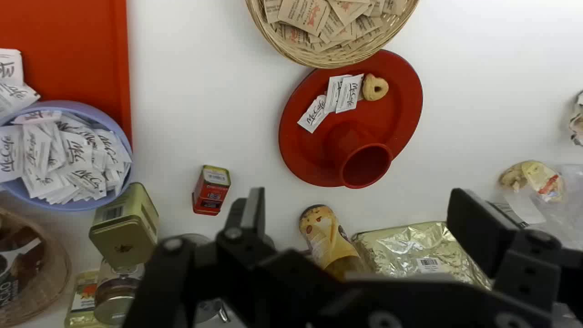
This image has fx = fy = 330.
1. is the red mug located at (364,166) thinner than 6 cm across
No.
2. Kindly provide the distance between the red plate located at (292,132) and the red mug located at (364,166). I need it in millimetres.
~141 mm.
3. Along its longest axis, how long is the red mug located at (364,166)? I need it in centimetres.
~12 cm.
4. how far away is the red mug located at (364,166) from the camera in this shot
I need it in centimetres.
~58 cm.
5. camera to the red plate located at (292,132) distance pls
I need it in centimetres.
~55 cm.
